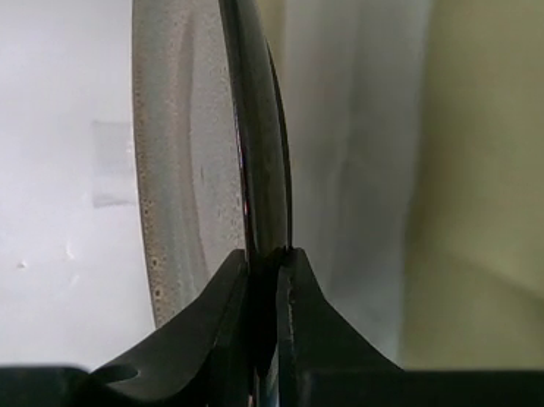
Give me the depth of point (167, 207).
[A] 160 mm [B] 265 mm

B

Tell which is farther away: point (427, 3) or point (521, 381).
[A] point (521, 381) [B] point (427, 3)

B

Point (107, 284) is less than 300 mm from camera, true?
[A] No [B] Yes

A

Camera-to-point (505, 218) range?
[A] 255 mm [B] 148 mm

B

